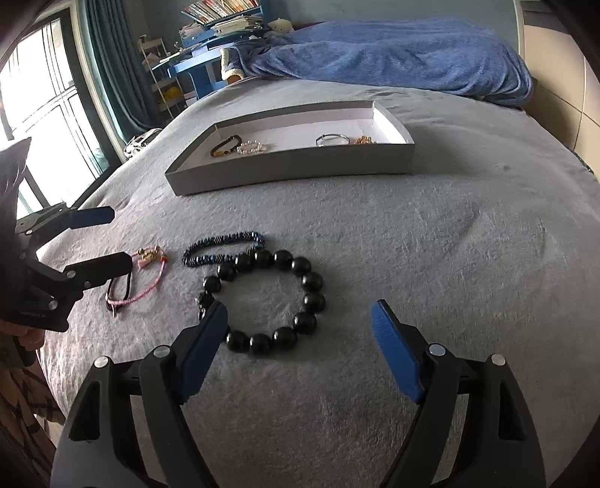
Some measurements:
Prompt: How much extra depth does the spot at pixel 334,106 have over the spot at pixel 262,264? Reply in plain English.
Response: 16.9 centimeters, approximately.

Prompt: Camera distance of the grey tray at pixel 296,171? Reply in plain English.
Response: Somewhere near 23.4 centimeters.

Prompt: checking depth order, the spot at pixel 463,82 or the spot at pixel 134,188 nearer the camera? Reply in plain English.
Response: The spot at pixel 134,188 is closer to the camera.

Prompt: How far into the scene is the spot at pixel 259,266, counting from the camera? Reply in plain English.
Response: That's 16.8 centimeters.

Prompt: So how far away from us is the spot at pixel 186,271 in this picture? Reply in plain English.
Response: It's 17.9 centimeters away.

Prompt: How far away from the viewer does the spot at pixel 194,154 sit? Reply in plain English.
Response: The depth is 30.8 centimeters.

